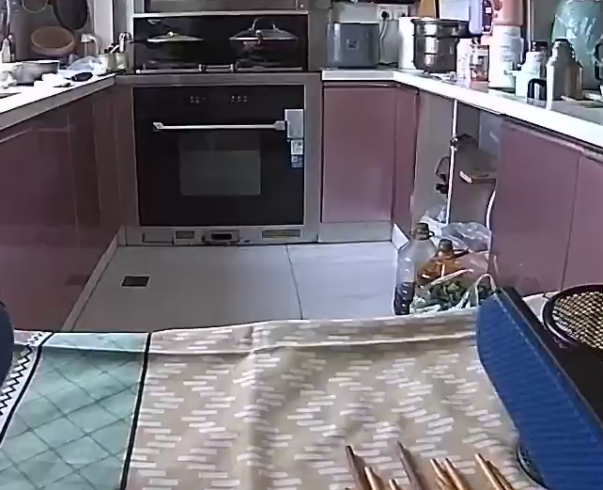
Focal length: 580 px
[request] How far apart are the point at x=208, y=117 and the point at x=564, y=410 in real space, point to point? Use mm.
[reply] Roughly 2528 mm in a straight line.
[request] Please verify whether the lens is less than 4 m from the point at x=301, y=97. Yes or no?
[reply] yes
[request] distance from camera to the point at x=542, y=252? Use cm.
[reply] Looks like 134.0 cm.
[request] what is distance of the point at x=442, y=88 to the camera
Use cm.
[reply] The camera is 185.6 cm from the point at x=442, y=88.
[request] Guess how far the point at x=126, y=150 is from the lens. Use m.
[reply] 2.507 m or so.
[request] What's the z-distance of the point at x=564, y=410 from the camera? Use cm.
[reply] I'd estimate 8.6 cm.
